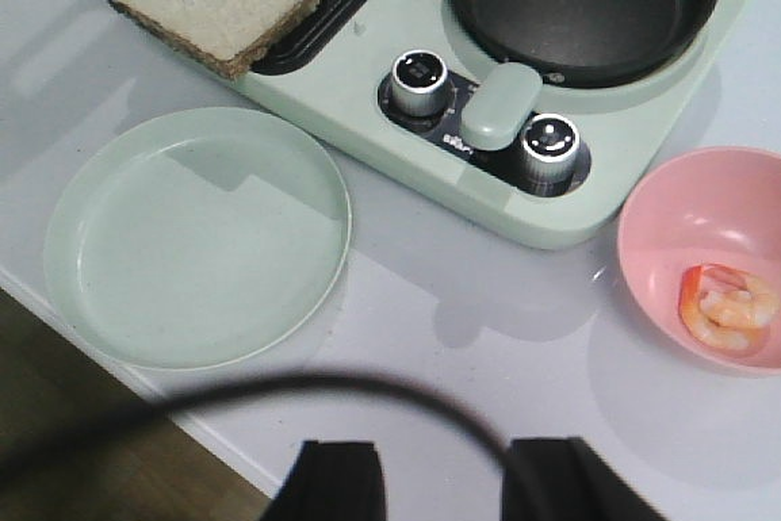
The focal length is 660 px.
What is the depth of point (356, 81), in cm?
40.2
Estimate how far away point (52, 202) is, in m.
0.447
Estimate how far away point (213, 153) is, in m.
0.449
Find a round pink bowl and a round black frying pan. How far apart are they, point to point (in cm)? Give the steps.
Round pink bowl: at (750, 210), depth ≈ 39.8 cm
Round black frying pan: at (582, 43), depth ≈ 41.5 cm
Offset in the image plane ≈ 14.2 cm
Depth offset = 41.5 − 39.8 = 1.7 cm
Distance = √(offset in the image plane² + depth offset²) = √(14.2² + 1.7²) = 14.3 cm
